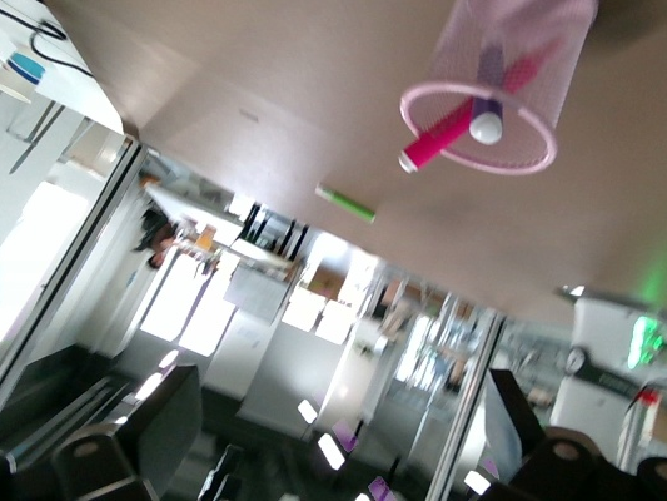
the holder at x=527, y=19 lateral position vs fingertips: Right: 0.090 m
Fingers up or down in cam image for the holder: Up
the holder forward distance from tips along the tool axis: 0.109 m
